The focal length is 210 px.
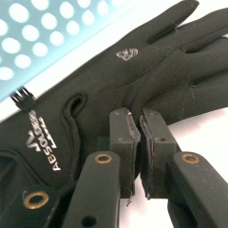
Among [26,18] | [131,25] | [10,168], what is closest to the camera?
[10,168]

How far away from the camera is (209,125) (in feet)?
0.434

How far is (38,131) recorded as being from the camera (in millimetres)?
108

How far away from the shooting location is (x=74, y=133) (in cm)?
9.9

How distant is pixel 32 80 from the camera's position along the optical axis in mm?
163

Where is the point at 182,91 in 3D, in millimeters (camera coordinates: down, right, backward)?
(-12, 36, -109)

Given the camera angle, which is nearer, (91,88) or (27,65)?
(91,88)

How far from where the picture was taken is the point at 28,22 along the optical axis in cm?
13.0

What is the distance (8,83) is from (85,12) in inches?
3.01

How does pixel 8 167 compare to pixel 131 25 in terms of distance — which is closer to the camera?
pixel 8 167

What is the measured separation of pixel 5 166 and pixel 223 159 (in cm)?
12.5

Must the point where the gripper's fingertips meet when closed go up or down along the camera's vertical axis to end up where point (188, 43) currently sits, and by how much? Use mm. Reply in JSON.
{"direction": "up", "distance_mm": 52}

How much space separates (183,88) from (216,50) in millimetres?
36

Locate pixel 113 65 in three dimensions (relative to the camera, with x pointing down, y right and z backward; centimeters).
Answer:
(-3.0, 0.0, -12.6)

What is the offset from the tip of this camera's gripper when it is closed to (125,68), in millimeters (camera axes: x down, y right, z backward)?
(-33, -3, -10)

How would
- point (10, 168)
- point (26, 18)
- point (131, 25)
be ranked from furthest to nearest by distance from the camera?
1. point (131, 25)
2. point (26, 18)
3. point (10, 168)

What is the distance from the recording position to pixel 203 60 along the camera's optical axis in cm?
11.7

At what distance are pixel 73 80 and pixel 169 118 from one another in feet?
0.205

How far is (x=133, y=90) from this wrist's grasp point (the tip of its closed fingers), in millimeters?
20

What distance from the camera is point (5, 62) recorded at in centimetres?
13.8

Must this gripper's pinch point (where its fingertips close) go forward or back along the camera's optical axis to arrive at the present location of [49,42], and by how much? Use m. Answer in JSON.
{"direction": "forward", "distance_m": 0.038}

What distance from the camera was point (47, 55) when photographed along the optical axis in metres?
0.159

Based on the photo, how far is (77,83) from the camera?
4.94 inches

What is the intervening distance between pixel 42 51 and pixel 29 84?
0.028 metres

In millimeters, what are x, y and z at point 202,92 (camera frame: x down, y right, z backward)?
(-11, 45, -105)

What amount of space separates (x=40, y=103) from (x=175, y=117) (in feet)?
0.251
